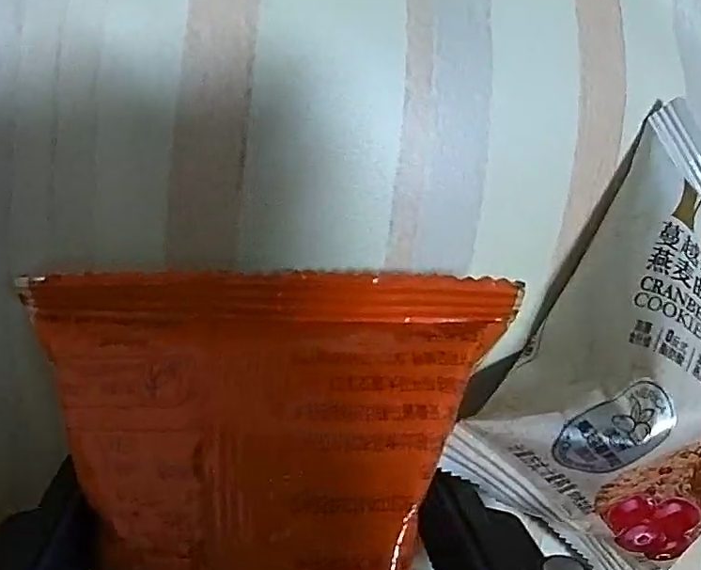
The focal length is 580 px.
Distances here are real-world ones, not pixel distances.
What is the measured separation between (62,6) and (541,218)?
10.9cm

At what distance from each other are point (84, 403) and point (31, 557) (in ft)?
0.085

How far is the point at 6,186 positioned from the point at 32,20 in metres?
0.034

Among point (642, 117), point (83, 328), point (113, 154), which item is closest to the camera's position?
point (83, 328)

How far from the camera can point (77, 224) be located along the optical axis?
0.100 metres

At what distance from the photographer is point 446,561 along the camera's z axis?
0.297 feet

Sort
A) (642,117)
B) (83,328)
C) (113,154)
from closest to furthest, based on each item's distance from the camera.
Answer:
(83,328)
(113,154)
(642,117)

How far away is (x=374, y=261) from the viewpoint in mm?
114

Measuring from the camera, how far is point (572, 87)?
0.400 ft

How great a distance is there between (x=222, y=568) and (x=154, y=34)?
9.8 cm

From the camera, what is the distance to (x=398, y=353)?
8.5cm

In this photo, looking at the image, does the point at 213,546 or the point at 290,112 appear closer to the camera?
the point at 213,546

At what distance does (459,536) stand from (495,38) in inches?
3.93

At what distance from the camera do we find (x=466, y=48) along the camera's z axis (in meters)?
0.115

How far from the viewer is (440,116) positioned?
0.376 feet

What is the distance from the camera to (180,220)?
105mm

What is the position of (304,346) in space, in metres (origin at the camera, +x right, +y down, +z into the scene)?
(-0.007, 0.009, 0.083)

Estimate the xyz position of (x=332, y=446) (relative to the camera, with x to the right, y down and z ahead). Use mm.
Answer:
(-2, 24, 85)

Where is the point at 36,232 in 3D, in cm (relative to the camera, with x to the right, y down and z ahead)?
(-5.9, -1.0, 9.8)

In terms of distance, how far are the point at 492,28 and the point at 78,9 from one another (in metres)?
0.087

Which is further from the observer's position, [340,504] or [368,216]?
[368,216]

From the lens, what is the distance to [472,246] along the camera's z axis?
0.389 feet

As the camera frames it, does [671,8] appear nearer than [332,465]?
No
